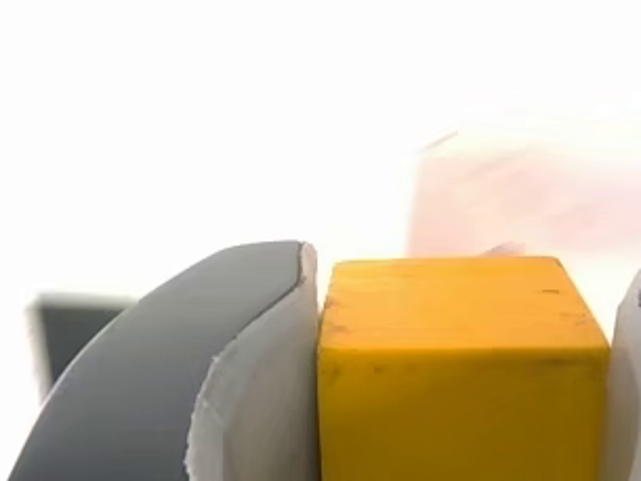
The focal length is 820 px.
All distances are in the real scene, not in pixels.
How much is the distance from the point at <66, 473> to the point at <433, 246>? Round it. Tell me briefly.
Close to 14 cm.
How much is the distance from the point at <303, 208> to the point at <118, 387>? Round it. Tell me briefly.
Close to 12 cm.
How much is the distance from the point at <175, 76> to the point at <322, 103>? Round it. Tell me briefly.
Close to 4 cm.
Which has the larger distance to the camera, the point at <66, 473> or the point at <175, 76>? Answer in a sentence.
The point at <175, 76> is the farther one.
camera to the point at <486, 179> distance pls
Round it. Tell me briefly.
19 cm.
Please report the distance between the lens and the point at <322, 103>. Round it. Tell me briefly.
20 cm, roughly.
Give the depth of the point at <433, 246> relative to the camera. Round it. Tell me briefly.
About 20 cm from the camera.
